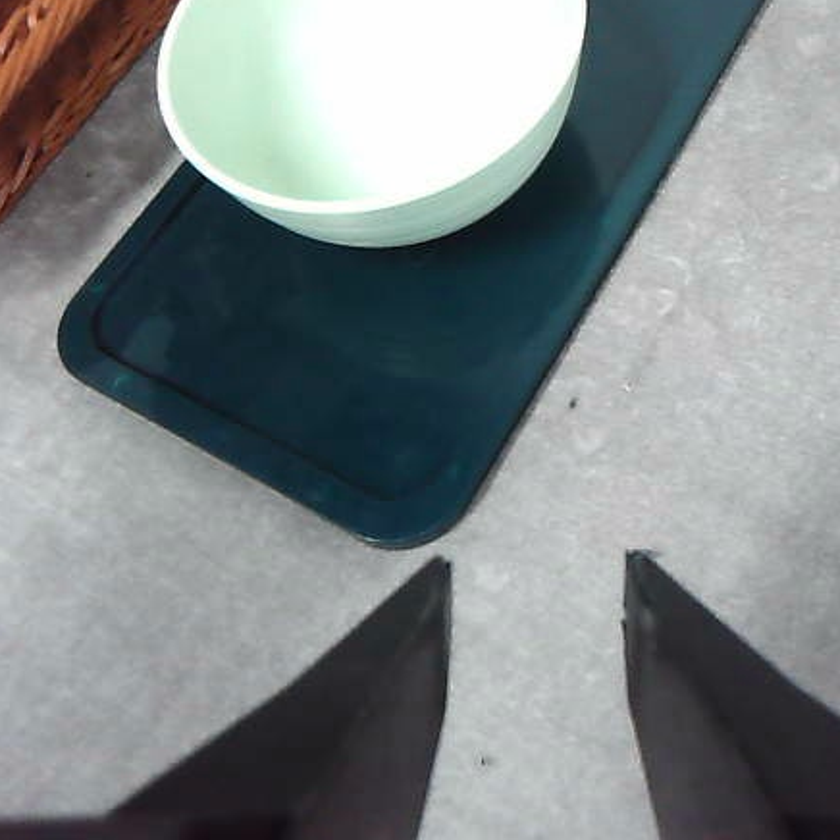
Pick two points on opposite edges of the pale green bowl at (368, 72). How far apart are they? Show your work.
Actual size ≈ 12.9 cm
Opposite edges: (157, 81), (575, 81)
Size in the image = 575 − 157 = 418 px
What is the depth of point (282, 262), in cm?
31.0
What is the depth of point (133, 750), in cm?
25.0
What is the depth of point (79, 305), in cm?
31.0
